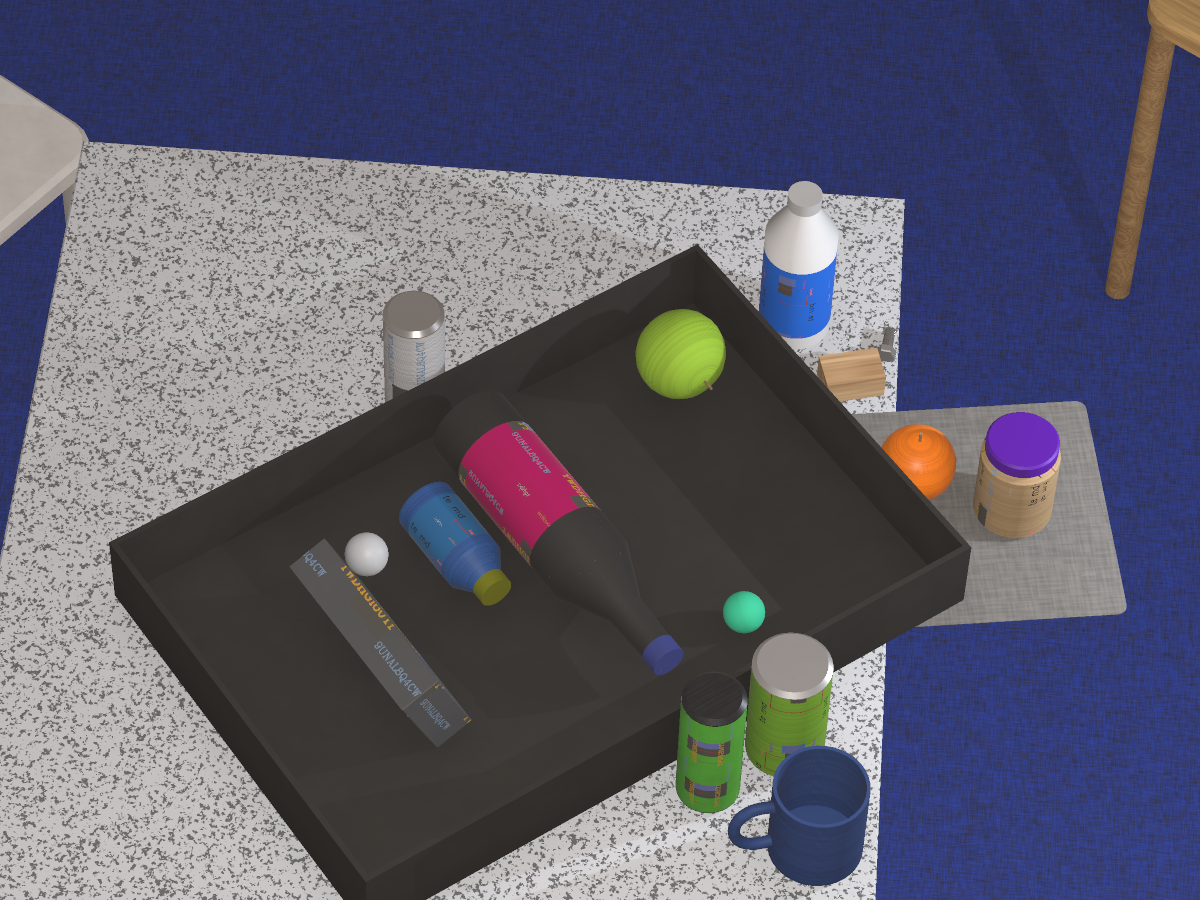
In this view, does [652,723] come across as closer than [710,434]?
Yes

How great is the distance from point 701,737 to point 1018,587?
38.0cm

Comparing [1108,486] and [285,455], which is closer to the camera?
[285,455]

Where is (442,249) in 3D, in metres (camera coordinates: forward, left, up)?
(3.937, 0.142, 0.181)

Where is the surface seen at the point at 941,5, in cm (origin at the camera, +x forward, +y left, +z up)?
(518.7, -40.7, 53.0)

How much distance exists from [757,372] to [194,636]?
56.2cm

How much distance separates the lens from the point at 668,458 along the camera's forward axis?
379.1 cm

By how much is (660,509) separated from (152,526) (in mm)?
441

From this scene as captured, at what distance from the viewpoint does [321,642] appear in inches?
144.15

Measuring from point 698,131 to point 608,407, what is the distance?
1278 millimetres

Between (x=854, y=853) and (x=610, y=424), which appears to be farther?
(x=610, y=424)

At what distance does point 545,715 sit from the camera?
362.1cm

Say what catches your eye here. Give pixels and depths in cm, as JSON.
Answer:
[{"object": "bottle", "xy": [799, 268], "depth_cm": 378.7}]

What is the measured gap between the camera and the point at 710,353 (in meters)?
3.782

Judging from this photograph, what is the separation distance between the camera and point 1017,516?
12.199ft

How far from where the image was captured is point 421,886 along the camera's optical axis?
3.491m

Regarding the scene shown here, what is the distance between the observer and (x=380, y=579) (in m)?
3.703

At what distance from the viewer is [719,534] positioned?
3741mm
